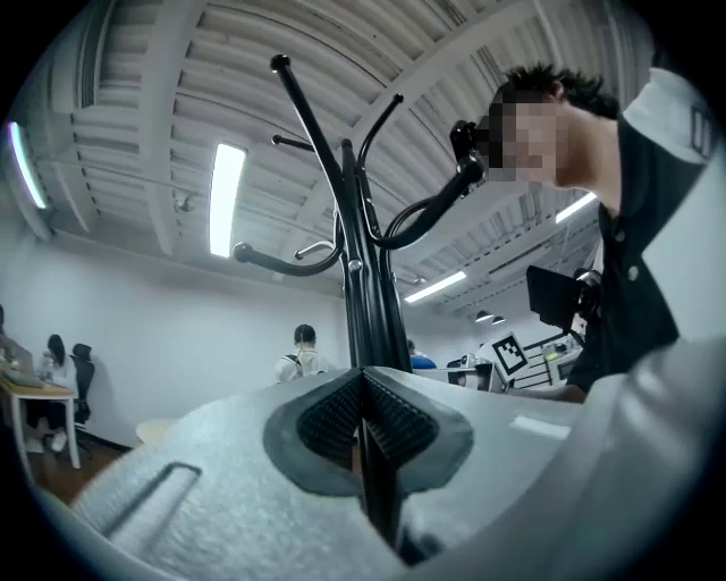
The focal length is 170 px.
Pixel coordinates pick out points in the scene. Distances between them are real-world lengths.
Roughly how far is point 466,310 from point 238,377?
544.5cm

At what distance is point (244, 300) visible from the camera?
223.3cm

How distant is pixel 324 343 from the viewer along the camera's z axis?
9.251 ft

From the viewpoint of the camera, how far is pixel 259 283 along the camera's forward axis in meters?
2.461

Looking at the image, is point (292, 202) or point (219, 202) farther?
point (292, 202)

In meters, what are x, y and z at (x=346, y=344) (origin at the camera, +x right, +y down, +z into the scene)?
(-0.281, 1.074, 3.082)

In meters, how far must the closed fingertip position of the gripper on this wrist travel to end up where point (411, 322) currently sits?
4.370

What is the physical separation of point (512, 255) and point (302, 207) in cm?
385.1

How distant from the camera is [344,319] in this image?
10.694 ft

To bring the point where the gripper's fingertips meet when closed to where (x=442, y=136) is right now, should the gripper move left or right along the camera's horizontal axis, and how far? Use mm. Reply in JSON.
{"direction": "right", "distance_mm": 776}

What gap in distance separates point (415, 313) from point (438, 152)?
3.772 metres

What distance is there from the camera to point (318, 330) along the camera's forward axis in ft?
9.289

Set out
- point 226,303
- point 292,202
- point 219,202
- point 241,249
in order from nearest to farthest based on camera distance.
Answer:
point 241,249 → point 219,202 → point 292,202 → point 226,303

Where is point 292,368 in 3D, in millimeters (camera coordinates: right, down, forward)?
(-459, 539, 1022)

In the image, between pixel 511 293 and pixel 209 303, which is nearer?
pixel 209 303

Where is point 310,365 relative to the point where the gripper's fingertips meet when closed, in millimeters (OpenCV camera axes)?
(-361, 492, 979)

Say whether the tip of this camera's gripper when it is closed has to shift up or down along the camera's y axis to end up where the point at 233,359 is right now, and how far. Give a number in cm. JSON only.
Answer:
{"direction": "down", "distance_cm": 90.7}

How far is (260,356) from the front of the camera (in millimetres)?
2096

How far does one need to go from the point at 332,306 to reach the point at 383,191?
219.2cm

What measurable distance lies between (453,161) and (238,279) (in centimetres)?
320.8

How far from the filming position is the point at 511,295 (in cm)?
359.3

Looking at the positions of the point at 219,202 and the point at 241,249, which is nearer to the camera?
the point at 241,249

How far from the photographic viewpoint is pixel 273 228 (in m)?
2.053

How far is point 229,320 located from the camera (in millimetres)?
2005

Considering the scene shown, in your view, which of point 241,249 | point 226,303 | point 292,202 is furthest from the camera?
point 226,303

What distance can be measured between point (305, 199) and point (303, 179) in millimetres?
241

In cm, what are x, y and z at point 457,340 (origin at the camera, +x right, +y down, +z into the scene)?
(310.4, 175.6, 497.2)
